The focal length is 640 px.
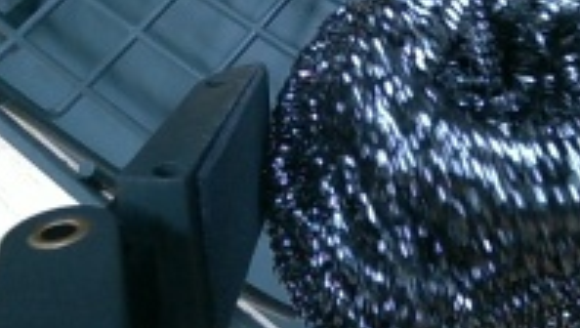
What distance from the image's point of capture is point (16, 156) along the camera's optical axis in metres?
0.225

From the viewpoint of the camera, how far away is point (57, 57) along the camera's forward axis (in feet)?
0.687

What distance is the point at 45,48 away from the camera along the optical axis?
212 mm

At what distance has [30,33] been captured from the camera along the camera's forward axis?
214mm

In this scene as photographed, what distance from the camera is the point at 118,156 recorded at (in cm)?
19.7

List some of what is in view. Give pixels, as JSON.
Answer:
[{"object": "glossy steel-wire scouring ball", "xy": [476, 165]}]

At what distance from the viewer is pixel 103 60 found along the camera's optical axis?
0.202 meters

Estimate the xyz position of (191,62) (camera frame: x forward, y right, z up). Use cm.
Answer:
(19.4, -2.8, 3.0)

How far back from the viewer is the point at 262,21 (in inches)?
7.38

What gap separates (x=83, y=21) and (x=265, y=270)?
0.320 ft

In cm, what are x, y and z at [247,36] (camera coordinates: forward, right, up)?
(18.9, -1.2, 3.8)

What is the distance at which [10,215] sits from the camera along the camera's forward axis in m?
0.218
